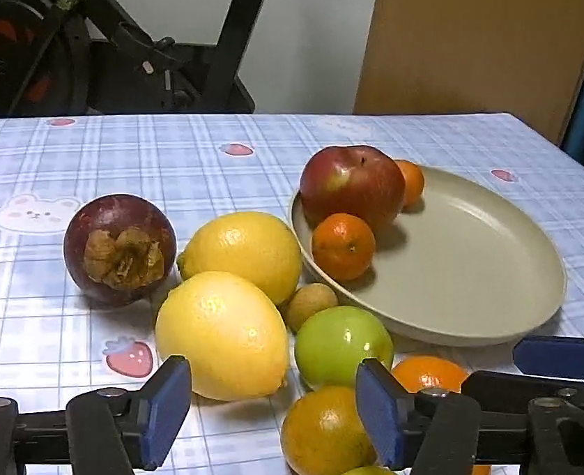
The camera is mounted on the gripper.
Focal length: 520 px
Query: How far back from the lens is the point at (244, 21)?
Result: around 98.5 cm
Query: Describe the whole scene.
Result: Several round fruits in yellow, green, orange and dark red are grouped on a table covered with a light patterned cloth. Some of them sit on a pale plate at the right. Dark gripper parts reach in from the bottom edge, and there is a dark structure in the background.
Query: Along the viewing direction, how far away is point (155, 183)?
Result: around 39.1 cm
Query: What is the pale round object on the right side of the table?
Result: A plate or shallow dish
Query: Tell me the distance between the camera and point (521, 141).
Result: around 59.2 cm
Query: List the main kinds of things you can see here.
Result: Round fruits, a plate, a patterned tablecloth, dark gripper parts
